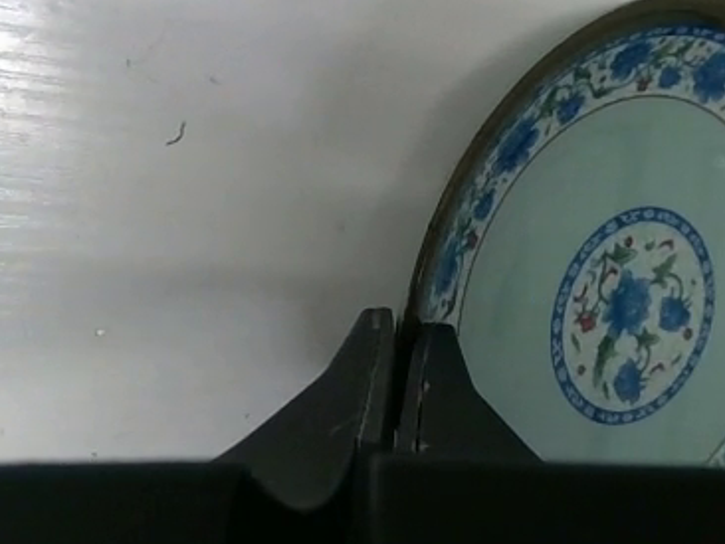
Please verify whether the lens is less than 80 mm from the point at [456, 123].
nope
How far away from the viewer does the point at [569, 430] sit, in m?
Approximately 0.192 m.
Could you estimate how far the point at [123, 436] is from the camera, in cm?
It's roughly 16.7 cm from the lens.
